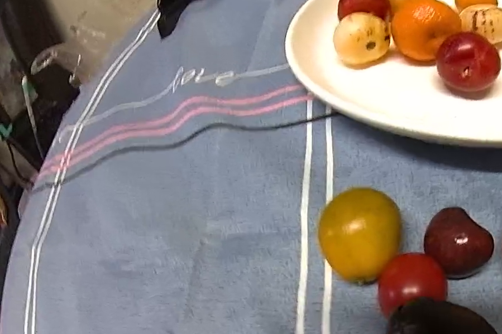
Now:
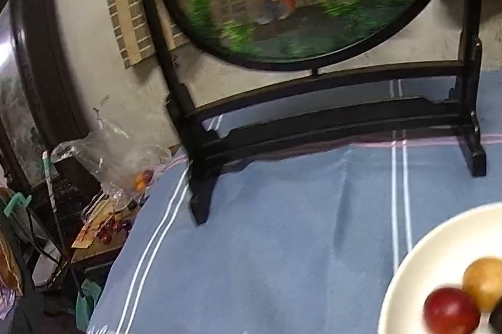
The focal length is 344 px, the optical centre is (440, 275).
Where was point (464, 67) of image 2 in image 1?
out of view
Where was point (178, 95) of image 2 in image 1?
out of view
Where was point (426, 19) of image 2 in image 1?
out of view
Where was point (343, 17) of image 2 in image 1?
out of view
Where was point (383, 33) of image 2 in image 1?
out of view
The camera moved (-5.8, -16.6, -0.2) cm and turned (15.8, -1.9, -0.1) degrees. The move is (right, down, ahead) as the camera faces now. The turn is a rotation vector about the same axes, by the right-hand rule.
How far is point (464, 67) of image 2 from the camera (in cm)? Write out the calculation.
In image 1: out of view, so can't triangulate
Depth by eye ≈ 32.8 cm
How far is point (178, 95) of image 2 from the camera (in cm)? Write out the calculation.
In image 1: out of view, so can't triangulate
Depth by eye ≈ 25.9 cm
